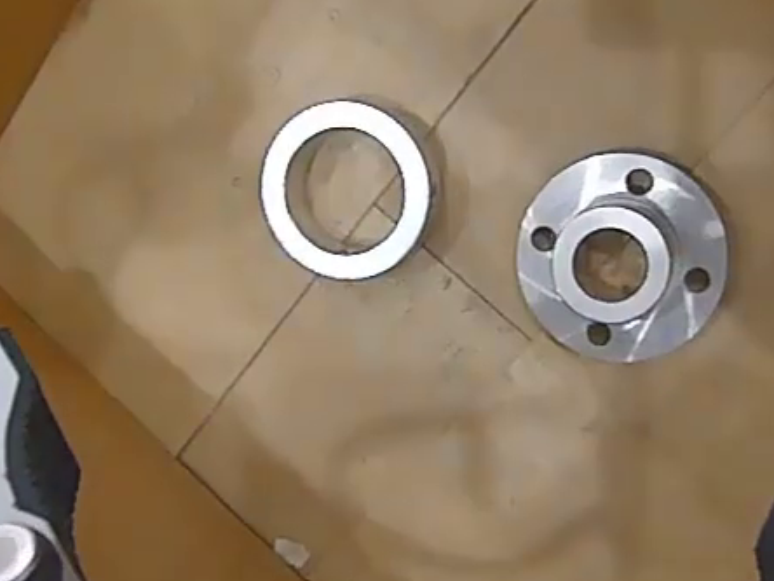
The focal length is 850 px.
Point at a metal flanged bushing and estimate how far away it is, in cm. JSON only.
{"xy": [623, 246], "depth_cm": 23.3}
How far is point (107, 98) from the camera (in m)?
0.264
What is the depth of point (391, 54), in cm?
24.1
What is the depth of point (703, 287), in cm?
22.8
